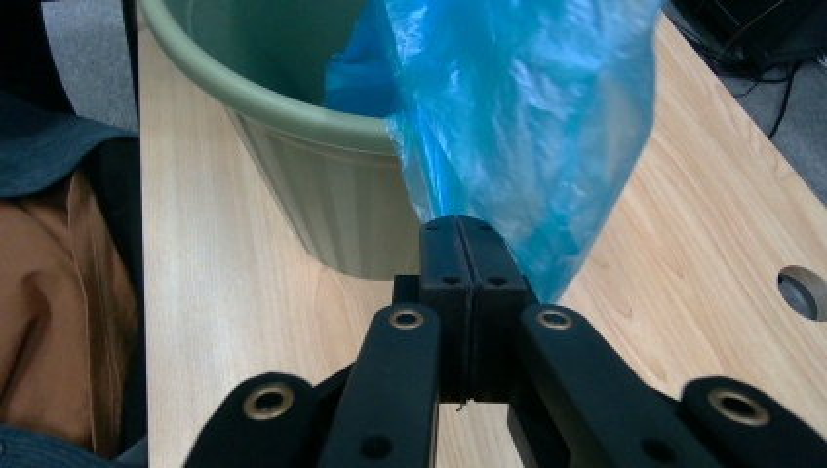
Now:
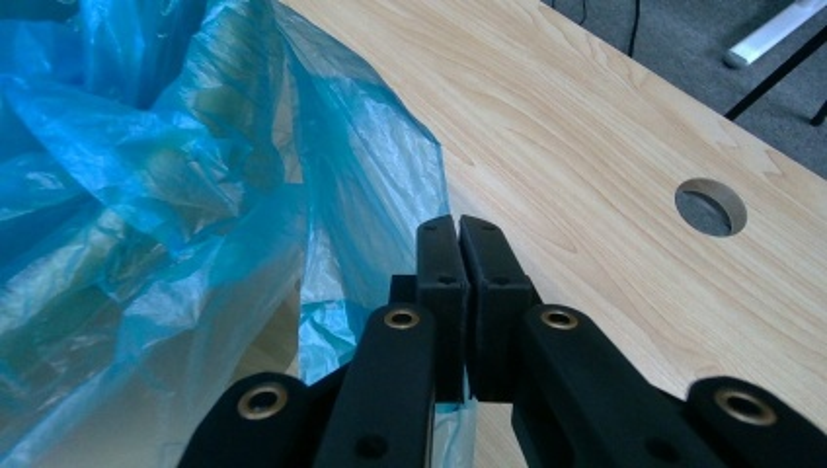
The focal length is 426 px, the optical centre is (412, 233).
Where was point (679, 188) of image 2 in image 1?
[784, 269]
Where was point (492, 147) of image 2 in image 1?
[641, 175]
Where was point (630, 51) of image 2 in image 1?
hidden
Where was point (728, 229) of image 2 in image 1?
[814, 317]
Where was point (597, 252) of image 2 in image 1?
[699, 286]
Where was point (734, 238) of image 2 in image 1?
[817, 323]
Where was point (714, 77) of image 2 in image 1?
out of view
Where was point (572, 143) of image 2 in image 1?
[707, 199]
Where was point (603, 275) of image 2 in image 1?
[698, 304]
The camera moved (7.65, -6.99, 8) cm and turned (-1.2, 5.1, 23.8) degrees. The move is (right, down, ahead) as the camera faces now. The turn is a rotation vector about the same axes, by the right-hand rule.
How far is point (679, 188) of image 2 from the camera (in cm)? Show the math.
Match in image 1: (784, 269)
Lens distortion: small
With the camera's turn undone = (784, 269) rotated by (1.2, -5.1, -23.8) degrees = (706, 123)
Parallax in y = 123 - 188 = -65 px
Pixels from centre = 123 - 233 = -110 px
Depth = (focal length × move down - pixels from centre × move ahead) / parallax = (426 × (-6.99) - (-110) × 8) / (-65) = (-2977.74 - (-880)) / (-65) = -2097.74 / (-65) = 32.3 cm
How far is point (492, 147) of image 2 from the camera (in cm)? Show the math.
Match in image 1: (641, 175)
Lens distortion: small
With the camera's turn undone = (641, 175) rotated by (1.2, -5.1, -23.8) degrees = (554, 91)
Parallax in x = 554 - 492 = 62 px
Pixels from centre = 554 - 412 = 142 px
Depth = (focal length × move right - pixels from centre × move ahead) / parallax = (426 × 7.65 - 142 × 8) / 62 = (3258.9 - 1136) / 62 = 2122.9 / 62 = 34.2 cm
